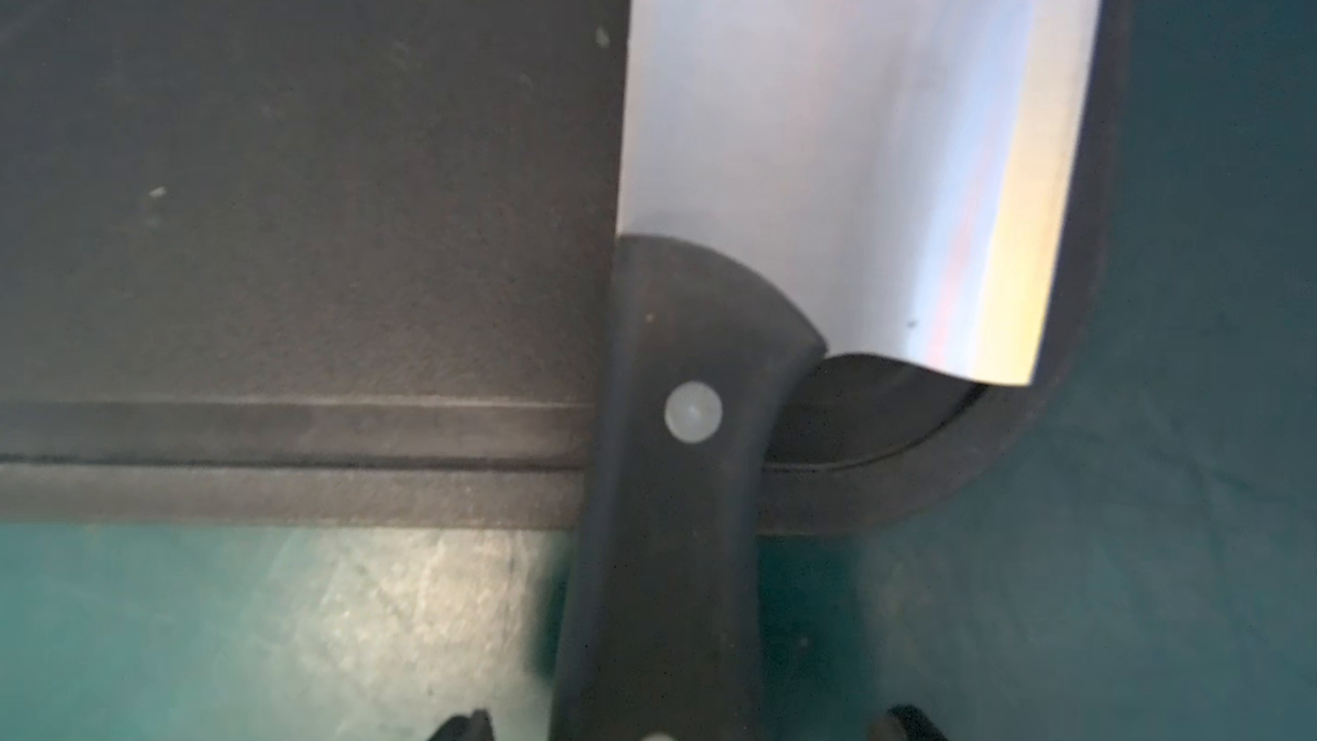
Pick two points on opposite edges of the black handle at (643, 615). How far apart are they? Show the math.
Real span ≈ 2.7 cm
Edge pixels: (566, 604), (757, 631)
Span in the image = √((757 − 566)² + (631 − 604)²) = 193 px
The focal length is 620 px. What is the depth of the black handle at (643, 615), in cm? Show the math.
Distance from the camera = focal length × real span ÷ span in the image = 620 × 2.7 ÷ 193 = 8.7 cm
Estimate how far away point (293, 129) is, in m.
0.098
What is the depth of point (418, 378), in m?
0.104
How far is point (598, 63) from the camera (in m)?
0.096
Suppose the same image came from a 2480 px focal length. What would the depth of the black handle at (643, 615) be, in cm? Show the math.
Distance from the camera = focal length × real span ÷ span in the image = 2480 × 2.7 ÷ 193 = 34.7 cm
